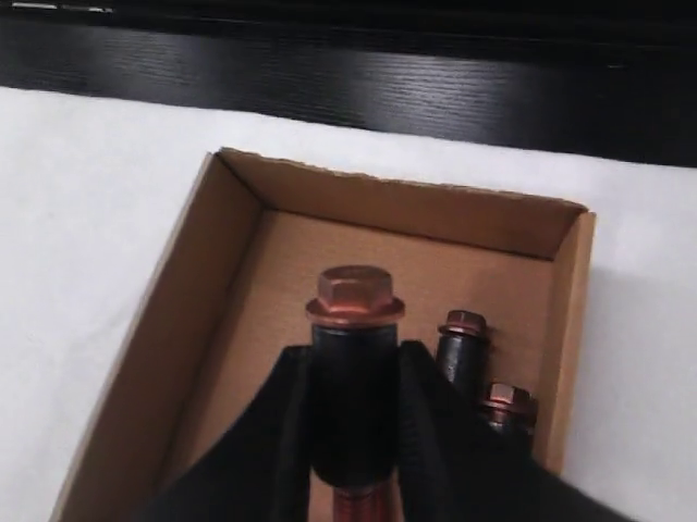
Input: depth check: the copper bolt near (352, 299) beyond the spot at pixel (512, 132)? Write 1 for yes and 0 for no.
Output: 0
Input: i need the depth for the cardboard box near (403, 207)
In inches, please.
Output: 9.9
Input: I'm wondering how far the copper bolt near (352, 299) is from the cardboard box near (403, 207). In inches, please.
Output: 5.9
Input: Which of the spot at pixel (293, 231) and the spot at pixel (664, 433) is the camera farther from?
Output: spot at pixel (293, 231)
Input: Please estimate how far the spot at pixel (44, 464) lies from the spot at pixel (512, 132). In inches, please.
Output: 11.7
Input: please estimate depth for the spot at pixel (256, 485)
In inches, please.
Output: 2.7
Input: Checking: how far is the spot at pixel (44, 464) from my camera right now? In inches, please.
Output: 10.5
